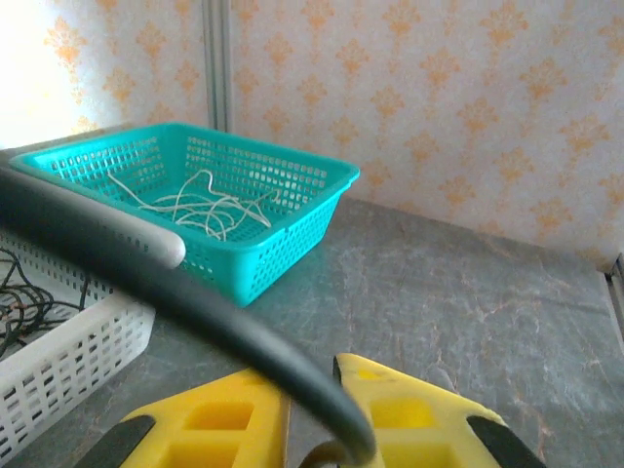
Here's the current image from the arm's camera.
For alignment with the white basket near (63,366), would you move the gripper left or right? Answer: From what I can see, left.
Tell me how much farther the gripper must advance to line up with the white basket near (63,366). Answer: Around 11.1 cm forward.
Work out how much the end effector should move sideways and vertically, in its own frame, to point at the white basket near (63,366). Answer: Move 15.9 cm left and 11.0 cm down.
